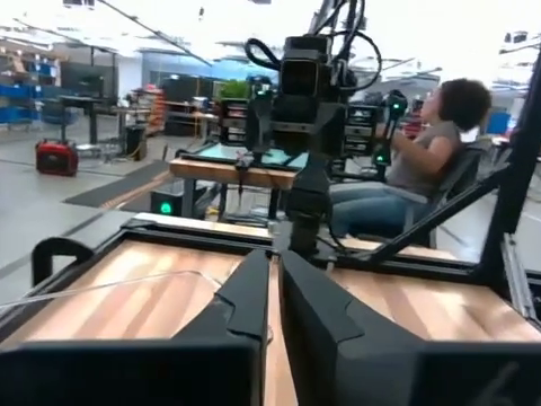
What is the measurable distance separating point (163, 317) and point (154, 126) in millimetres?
5463

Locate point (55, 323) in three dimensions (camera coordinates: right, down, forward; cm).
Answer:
(-28.2, 15.8, 45.7)

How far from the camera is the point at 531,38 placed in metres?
4.643

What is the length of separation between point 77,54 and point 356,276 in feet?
19.236

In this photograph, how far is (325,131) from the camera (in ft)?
1.397

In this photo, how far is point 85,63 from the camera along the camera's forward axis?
518.2 centimetres

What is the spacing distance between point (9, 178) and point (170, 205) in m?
2.981

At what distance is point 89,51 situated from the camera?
5.182 m

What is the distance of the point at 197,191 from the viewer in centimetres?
215.6

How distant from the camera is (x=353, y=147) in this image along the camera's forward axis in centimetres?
44.8

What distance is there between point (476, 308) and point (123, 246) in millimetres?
661

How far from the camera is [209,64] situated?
531.7 cm

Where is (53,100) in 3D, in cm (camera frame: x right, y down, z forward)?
(-314.1, -147.6, 505.8)

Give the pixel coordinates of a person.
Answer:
(426, 147)

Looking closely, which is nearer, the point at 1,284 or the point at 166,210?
the point at 1,284

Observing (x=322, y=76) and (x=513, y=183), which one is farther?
(x=513, y=183)

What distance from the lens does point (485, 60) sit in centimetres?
476.4

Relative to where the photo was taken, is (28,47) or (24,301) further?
(28,47)
